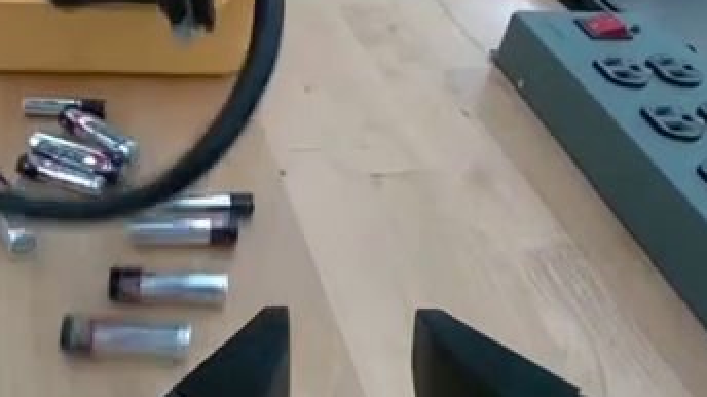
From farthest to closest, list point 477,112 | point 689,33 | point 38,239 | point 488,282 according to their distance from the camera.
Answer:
point 689,33 > point 477,112 > point 488,282 > point 38,239

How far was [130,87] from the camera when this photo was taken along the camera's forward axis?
1.237ft

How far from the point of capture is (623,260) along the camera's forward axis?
351mm

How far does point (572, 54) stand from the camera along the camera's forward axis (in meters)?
0.42

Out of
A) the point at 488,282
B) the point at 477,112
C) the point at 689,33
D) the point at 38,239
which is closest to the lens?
the point at 38,239

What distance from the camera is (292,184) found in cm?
34.3

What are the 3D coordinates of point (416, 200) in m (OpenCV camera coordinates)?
(0.032, 0.001, 0.353)

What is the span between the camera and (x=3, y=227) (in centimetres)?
27.8

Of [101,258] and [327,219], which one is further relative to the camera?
[327,219]

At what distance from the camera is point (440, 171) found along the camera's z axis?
0.38m

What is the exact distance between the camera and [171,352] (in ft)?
0.83

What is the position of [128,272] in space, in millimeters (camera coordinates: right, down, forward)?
(-95, 31, 273)

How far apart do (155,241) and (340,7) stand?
0.28 meters

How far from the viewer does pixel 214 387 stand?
7.3cm

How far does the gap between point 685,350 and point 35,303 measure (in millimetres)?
283

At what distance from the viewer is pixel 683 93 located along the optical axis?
1.347 feet

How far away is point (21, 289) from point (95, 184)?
0.209 feet

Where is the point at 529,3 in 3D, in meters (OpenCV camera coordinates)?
(0.144, -0.162, 0.574)

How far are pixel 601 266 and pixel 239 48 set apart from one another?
228mm

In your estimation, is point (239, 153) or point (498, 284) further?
point (239, 153)

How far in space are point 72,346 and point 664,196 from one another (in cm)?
28.5

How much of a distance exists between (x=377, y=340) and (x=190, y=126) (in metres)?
0.16

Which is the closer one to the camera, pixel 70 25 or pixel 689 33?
pixel 70 25
